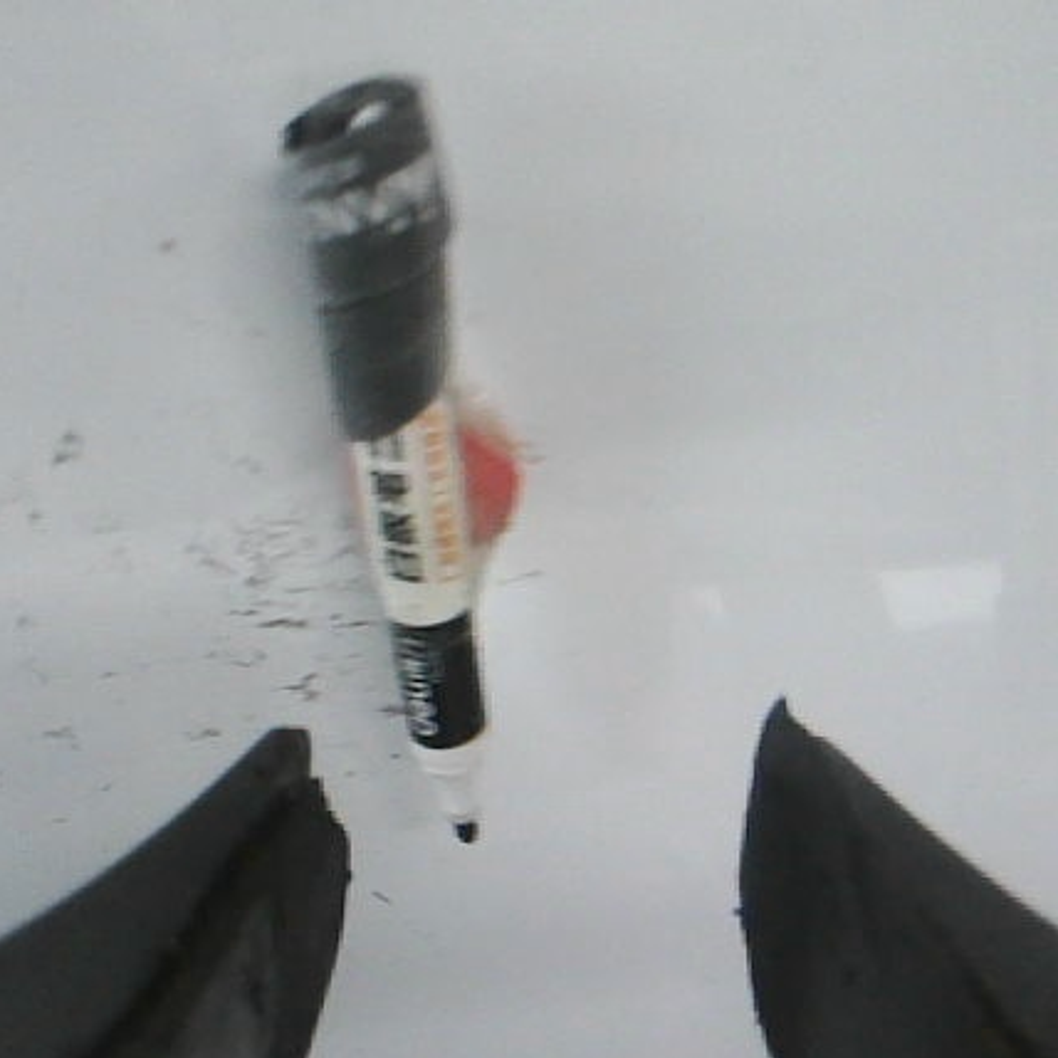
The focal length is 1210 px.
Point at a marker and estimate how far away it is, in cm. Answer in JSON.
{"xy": [362, 159], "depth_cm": 15.7}
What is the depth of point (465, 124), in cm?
18.1
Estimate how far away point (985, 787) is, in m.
0.266
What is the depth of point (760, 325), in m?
0.201
